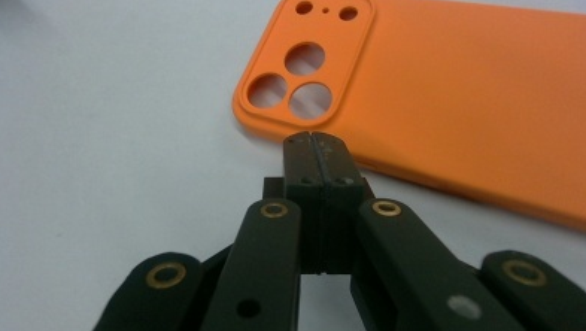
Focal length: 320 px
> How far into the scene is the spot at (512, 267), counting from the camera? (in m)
0.062m, roughly.
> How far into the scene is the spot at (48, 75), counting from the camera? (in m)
0.183m, roughly.
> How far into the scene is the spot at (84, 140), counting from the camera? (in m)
0.157m, roughly.
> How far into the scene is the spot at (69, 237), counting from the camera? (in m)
0.139m, roughly.
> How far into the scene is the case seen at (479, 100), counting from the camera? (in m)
0.114m, roughly.
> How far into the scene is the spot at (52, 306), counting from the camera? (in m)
0.128m, roughly.
